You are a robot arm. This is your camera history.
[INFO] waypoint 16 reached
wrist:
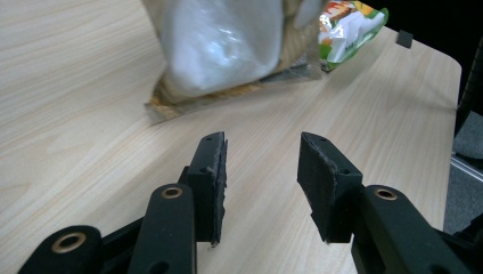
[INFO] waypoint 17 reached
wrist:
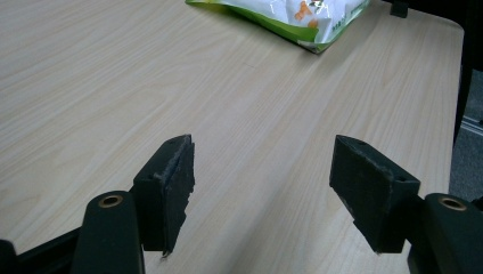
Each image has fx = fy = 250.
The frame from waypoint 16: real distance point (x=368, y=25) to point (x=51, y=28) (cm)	32.8
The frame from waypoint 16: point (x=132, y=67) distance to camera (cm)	22.6
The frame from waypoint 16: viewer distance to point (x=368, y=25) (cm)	27.1
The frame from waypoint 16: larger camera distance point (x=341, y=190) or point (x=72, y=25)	point (x=72, y=25)
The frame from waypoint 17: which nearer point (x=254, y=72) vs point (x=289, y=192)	point (x=289, y=192)
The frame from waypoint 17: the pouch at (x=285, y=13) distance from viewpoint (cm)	26.6
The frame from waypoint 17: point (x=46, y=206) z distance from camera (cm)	15.8
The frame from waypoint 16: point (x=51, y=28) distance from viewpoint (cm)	24.1
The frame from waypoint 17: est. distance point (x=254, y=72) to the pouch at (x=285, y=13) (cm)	7.8
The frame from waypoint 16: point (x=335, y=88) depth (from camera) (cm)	26.0
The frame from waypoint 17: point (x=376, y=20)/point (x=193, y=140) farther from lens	point (x=376, y=20)
